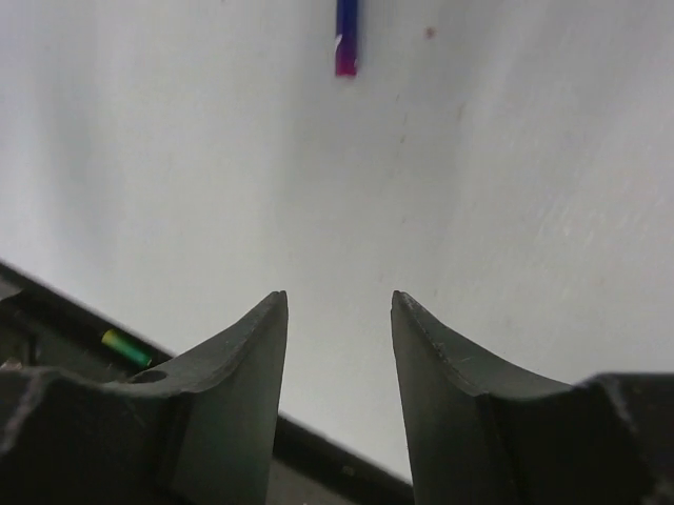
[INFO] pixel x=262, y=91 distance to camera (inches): 8
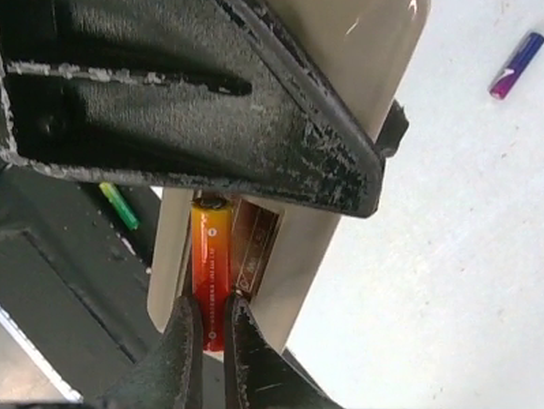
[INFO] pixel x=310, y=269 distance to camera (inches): 6
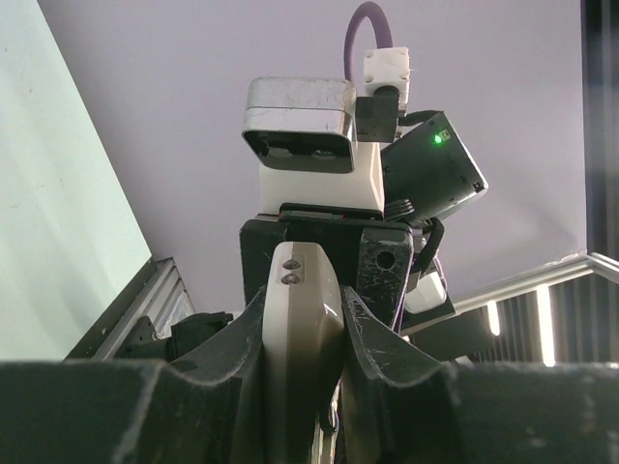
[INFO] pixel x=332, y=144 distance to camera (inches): 6
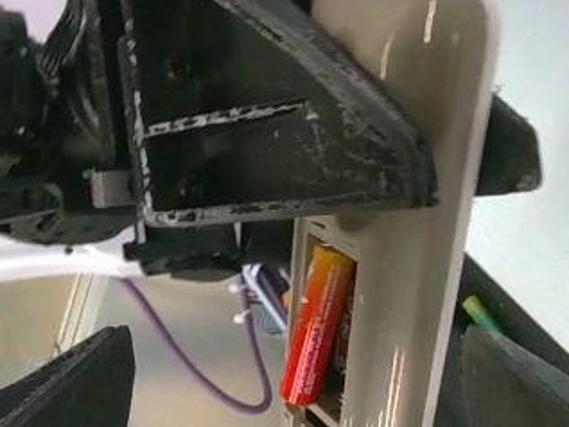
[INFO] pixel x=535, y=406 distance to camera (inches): 4
